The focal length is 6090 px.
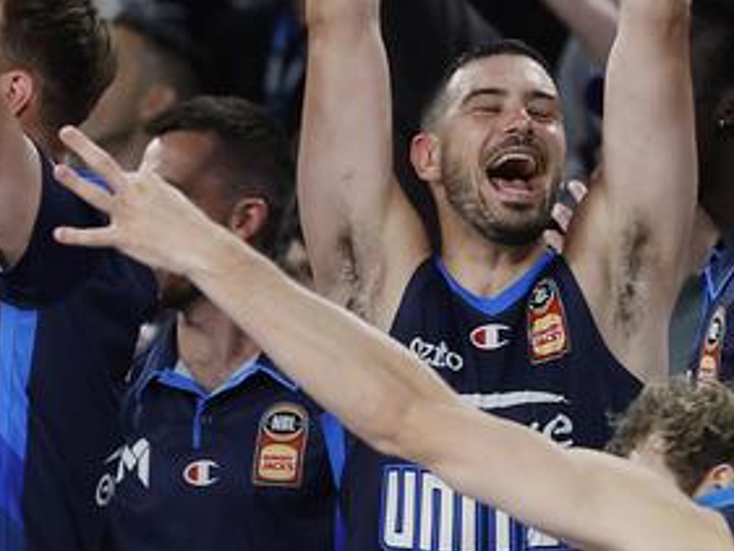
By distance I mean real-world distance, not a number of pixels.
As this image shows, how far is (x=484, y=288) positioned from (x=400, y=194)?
34 centimetres

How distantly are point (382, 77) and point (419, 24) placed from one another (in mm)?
3241

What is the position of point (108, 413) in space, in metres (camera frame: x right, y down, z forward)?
(-0.49, 0.26, 11.59)

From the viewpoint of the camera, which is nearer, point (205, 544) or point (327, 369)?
point (327, 369)

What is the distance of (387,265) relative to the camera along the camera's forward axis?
12543 millimetres

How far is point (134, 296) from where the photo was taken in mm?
11696

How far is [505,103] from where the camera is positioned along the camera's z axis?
41.2ft

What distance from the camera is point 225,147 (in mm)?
15146

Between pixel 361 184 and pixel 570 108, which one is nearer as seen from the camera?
pixel 361 184

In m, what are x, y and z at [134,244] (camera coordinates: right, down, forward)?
(-0.38, -0.05, 9.83)

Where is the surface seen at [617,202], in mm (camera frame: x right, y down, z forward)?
(503, -147, 12224)

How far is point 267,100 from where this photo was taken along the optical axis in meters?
20.5

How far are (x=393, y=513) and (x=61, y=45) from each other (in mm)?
1128

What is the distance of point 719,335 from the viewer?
13025 millimetres

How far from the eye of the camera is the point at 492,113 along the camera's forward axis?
41.1 feet

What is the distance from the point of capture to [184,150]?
1513 cm

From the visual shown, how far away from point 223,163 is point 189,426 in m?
1.07

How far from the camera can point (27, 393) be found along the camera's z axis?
37.1 ft

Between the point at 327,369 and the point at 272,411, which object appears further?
the point at 272,411

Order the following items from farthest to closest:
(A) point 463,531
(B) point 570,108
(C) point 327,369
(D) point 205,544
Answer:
(B) point 570,108 > (D) point 205,544 > (A) point 463,531 > (C) point 327,369

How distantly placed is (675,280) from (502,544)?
795 mm

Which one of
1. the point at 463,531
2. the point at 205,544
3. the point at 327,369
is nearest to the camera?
the point at 327,369

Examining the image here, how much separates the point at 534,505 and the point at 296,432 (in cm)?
442
